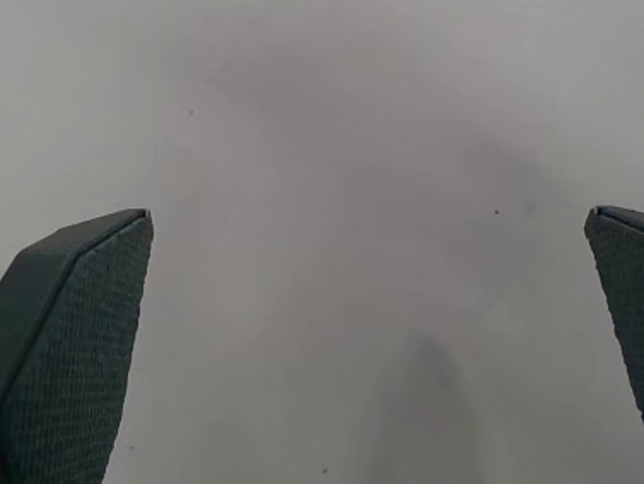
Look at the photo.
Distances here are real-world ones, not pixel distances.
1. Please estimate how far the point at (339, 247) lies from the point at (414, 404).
Just about 3.5 centimetres.
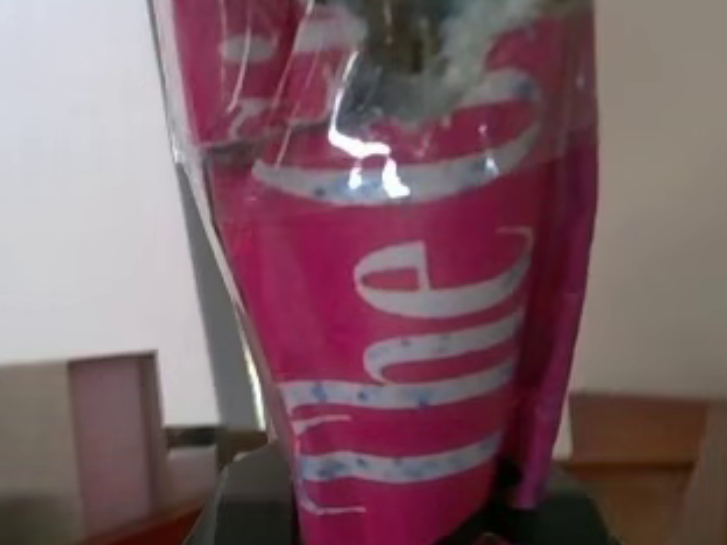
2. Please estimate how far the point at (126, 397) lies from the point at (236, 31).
Just about 18.1 centimetres.
